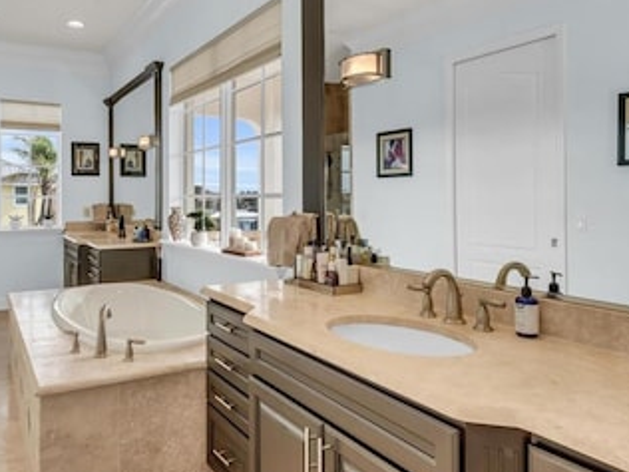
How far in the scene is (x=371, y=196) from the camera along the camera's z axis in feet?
6.58

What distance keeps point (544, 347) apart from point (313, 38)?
155 centimetres

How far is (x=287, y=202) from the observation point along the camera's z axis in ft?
8.59

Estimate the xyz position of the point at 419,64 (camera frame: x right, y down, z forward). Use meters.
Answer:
(0.34, -0.60, 1.75)

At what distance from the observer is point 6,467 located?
2238 millimetres

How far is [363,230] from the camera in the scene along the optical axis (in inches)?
81.8

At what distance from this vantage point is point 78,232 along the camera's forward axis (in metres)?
5.28

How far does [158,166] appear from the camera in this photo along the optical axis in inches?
165

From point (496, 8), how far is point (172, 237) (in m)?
3.16

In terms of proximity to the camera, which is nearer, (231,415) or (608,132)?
(608,132)

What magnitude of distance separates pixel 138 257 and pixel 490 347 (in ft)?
10.9

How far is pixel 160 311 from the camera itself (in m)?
3.66

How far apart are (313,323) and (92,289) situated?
2.64 m

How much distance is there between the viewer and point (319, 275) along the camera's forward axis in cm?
212

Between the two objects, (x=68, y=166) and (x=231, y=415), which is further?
(x=68, y=166)

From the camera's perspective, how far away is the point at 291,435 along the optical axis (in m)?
1.53

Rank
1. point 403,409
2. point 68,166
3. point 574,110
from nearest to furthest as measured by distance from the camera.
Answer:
1. point 403,409
2. point 574,110
3. point 68,166

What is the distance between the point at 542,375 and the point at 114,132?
520 centimetres

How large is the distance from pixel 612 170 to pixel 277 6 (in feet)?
6.08

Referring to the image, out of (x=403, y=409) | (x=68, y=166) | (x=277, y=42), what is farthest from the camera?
(x=68, y=166)

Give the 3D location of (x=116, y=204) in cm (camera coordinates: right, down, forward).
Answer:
(-226, -37, 529)

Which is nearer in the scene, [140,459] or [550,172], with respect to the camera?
[550,172]

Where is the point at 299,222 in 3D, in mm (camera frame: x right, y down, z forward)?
(-89, -74, 2282)
